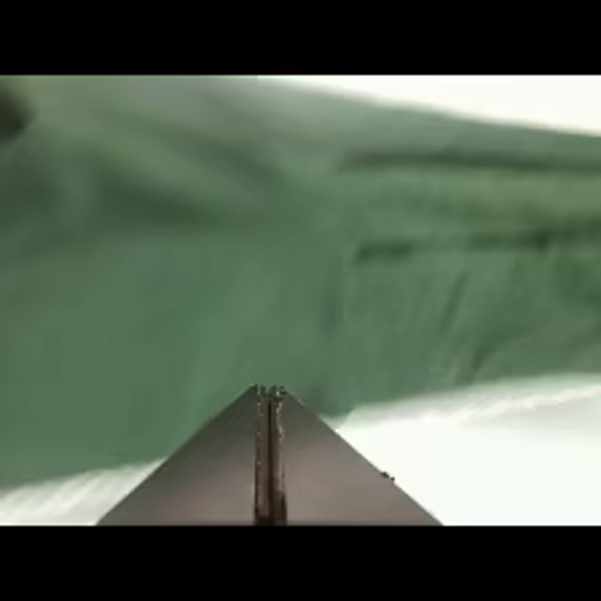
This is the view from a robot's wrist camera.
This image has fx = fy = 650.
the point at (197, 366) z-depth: 306 mm
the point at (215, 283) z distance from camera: 312 mm
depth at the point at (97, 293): 281 mm
